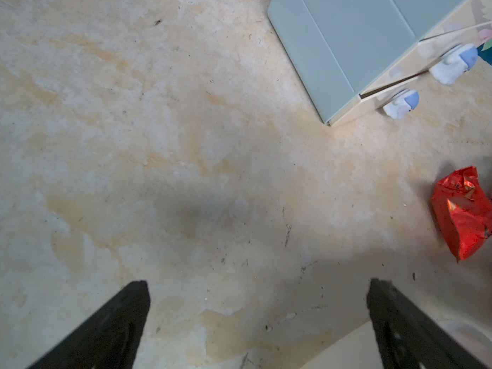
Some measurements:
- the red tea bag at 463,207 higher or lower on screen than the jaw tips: Higher
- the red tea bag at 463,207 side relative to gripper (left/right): Right
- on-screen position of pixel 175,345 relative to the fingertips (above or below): Below
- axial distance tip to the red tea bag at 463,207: 106 mm
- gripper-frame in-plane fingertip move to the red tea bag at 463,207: 176 mm right; 44 mm down
